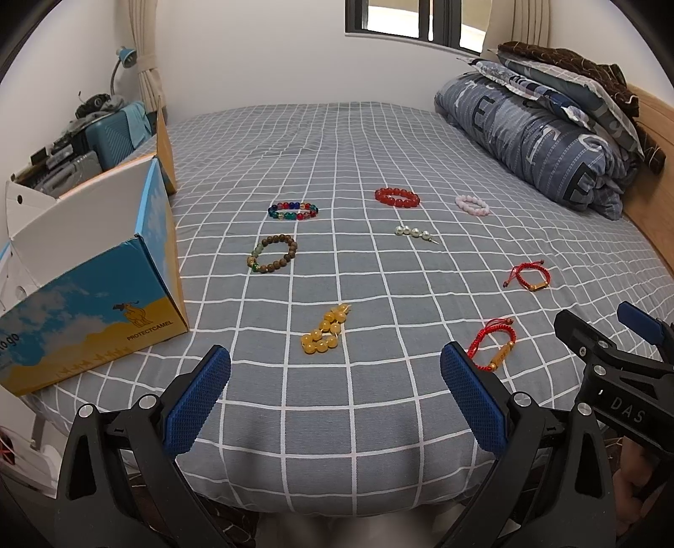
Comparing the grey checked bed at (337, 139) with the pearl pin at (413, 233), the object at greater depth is the grey checked bed.
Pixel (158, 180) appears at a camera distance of 26.7 centimetres.
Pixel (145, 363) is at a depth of 19.1 centimetres.
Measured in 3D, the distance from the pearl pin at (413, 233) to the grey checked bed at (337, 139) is 57.4 centimetres.
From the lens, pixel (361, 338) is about 22.1 centimetres away.
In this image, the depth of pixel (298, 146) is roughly 69.1 centimetres.
